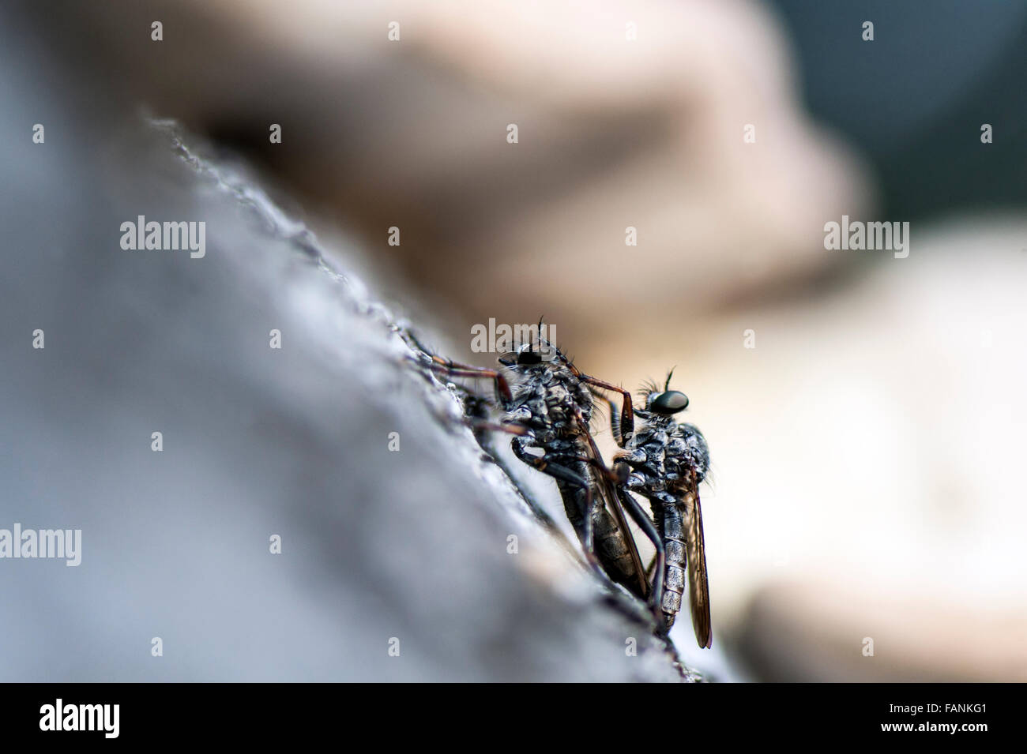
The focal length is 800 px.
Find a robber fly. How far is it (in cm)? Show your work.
Position in the image: (565, 449)
Opposite edges: (507, 353), (649, 595)
Apparent size = sqrt((649 - 507)**2 + (595 - 353)**2) = 281 px
True size ~ 1.5 cm
Distance from the camera = focal length * true size / apparent size = 800 * 1.5 / 281 = 4.3 cm
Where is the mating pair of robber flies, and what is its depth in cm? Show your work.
Position in the image: (605, 489)
Opposite edges: (414, 341), (709, 643)
Apparent size = sqrt((709 - 414)**2 + (643 - 341)**2) = 422 px
True size ~ 2.2 cm
Distance from the camera = focal length * true size / apparent size = 800 * 2.2 / 422 = 4.2 cm
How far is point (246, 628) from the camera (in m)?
0.030
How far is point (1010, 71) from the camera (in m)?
0.057
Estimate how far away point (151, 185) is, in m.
0.033
